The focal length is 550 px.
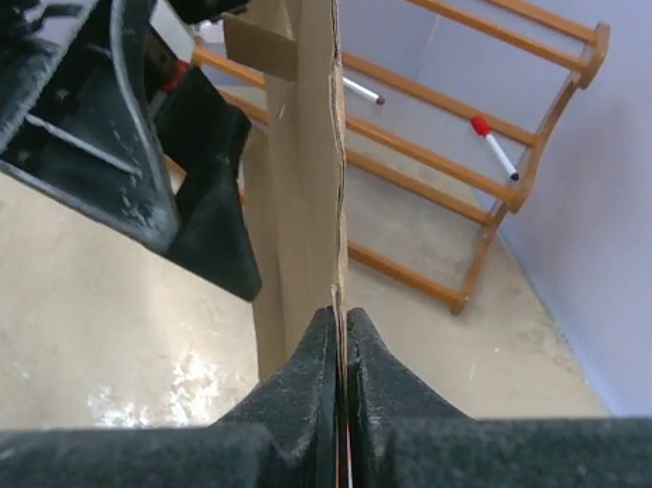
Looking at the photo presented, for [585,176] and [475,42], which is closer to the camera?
[585,176]

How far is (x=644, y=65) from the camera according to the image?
55.9cm

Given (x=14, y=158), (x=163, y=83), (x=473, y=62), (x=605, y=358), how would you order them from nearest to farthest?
1. (x=14, y=158)
2. (x=163, y=83)
3. (x=605, y=358)
4. (x=473, y=62)

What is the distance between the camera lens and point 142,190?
21.7cm

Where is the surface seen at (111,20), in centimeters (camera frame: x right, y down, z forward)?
(-8.8, -9.1, 22.7)

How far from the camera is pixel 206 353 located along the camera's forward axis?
55.0 cm

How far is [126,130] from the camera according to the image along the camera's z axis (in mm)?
225

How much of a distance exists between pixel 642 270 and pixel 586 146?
0.529 ft

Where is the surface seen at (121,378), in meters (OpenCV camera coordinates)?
(-0.190, 0.125, 0.514)

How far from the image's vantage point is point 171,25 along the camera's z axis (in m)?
0.292

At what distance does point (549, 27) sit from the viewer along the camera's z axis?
0.567 metres

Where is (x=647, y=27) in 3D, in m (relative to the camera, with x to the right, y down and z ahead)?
(0.334, -0.225, 0.556)

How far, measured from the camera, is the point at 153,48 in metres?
0.280

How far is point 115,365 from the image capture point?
0.521 metres

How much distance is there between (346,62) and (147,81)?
1.451 ft

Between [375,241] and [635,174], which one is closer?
[635,174]

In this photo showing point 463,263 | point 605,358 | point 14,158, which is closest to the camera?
point 14,158

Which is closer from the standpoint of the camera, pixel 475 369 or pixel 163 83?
pixel 163 83

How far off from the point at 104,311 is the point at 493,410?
414 mm

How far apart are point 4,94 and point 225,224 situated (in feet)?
0.424

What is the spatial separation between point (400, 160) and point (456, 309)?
0.840 ft

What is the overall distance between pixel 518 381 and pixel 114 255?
468 millimetres

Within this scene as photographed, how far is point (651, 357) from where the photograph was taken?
1.836ft
